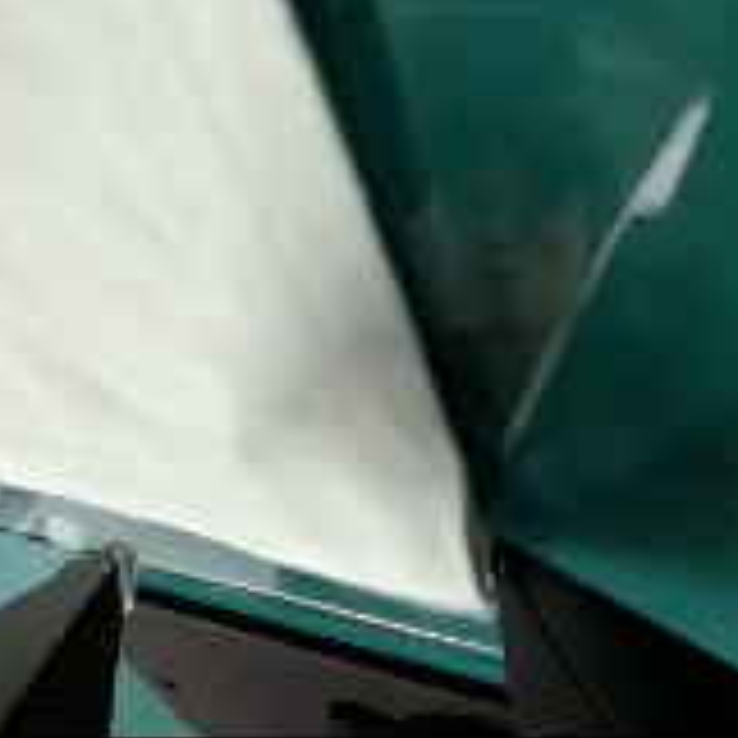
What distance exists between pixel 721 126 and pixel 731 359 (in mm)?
36

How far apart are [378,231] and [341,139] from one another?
0.048 ft

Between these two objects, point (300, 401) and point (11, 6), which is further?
point (300, 401)

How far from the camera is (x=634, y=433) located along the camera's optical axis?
153 mm

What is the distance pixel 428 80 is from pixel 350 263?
0.03m

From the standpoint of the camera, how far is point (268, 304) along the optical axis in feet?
0.51

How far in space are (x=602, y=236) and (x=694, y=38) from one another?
0.03 meters

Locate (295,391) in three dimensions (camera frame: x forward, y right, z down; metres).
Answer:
(0.170, -0.012, 0.004)

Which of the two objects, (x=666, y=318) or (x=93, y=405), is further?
(x=93, y=405)

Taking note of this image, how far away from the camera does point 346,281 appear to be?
5.74 inches

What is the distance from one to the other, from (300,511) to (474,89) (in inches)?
4.07

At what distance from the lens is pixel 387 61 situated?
117mm

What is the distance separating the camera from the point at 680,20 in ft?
0.34

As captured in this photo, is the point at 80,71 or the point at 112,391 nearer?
the point at 80,71

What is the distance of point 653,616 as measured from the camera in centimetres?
19.1

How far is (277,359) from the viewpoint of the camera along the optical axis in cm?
16.4

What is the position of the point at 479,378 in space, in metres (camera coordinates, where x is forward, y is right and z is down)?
(0.154, 0.016, 0.001)

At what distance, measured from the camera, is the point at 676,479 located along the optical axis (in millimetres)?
158

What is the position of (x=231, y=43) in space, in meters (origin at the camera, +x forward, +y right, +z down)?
(0.120, -0.016, -0.037)

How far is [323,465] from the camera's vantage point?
0.604 ft
